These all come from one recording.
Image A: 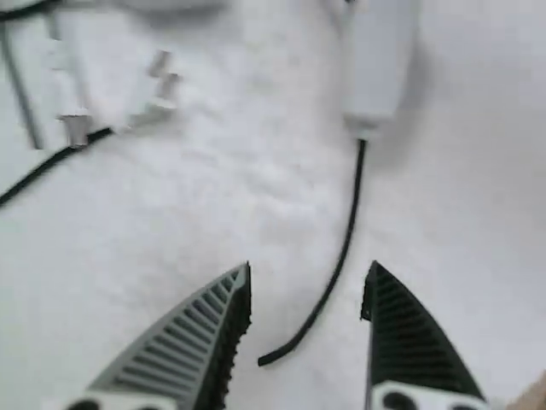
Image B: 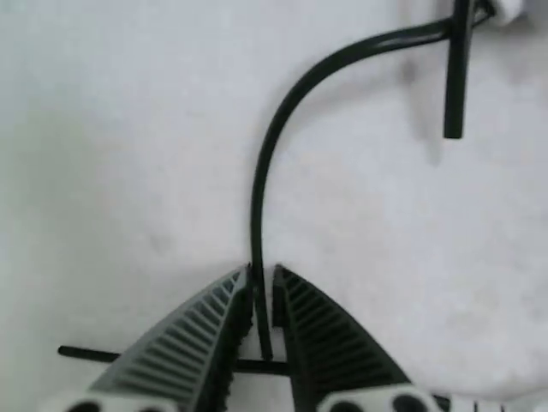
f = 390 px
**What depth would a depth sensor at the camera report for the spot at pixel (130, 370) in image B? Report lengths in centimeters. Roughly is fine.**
Approximately 9 cm.

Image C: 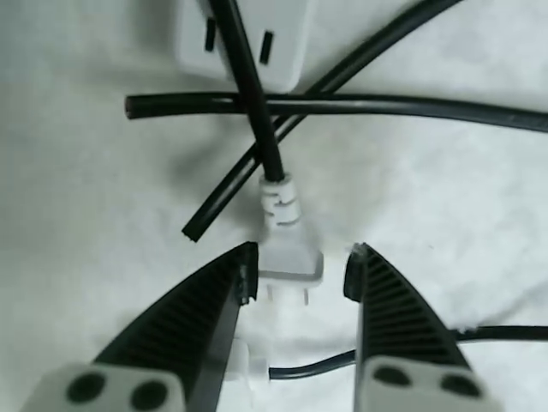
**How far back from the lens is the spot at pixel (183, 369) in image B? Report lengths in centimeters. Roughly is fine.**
Approximately 9 cm.

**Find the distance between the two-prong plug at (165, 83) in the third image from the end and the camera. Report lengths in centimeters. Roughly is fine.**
Approximately 17 cm.

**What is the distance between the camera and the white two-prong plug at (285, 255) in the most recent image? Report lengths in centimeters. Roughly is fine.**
Approximately 13 cm.

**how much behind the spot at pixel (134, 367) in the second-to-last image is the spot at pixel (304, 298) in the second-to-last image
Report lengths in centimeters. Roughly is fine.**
Approximately 2 cm.

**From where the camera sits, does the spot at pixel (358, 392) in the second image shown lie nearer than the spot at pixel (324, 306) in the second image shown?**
Yes.

